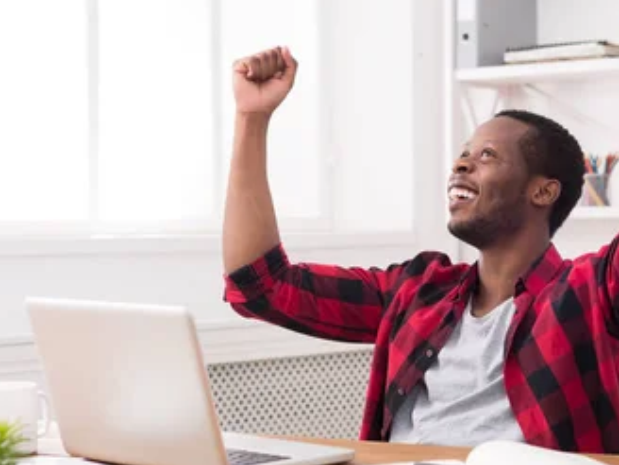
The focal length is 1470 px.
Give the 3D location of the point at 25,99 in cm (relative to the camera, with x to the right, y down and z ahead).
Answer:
(-70, -33, 363)

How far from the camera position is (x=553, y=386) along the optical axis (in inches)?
84.9

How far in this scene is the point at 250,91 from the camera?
2.40 meters

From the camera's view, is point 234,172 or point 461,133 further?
point 461,133

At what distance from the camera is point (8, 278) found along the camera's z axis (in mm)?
3371

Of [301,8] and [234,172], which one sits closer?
[234,172]

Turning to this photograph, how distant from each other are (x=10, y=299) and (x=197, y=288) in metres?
0.54

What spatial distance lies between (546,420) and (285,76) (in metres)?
0.71

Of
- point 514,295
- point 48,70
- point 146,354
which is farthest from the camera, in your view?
point 48,70

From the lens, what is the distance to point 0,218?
3.60 metres

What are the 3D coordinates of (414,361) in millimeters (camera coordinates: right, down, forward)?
(165, 203, 2300)

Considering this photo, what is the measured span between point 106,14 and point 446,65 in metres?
0.92

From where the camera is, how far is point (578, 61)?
12.4 feet

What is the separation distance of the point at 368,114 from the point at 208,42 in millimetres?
550

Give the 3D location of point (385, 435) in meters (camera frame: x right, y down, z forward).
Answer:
(0.12, 0.32, 2.32)

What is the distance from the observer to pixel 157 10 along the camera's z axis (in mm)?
3878

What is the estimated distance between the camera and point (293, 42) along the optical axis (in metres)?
4.20

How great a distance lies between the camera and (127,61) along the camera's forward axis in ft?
12.6

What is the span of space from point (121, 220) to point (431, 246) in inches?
36.3

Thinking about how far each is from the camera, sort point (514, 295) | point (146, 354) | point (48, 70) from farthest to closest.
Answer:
point (48, 70), point (514, 295), point (146, 354)

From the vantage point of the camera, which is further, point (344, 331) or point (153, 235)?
point (153, 235)

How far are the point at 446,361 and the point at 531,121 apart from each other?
46 cm

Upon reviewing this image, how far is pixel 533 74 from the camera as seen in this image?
3866 mm
